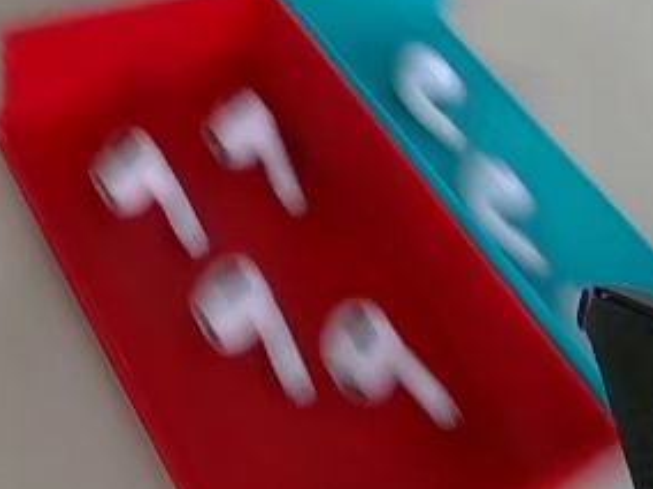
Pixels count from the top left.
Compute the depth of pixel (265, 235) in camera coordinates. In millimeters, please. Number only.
248
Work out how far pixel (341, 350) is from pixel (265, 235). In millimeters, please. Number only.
42
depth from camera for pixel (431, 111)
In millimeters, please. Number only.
281
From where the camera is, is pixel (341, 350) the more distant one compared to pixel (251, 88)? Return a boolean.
false
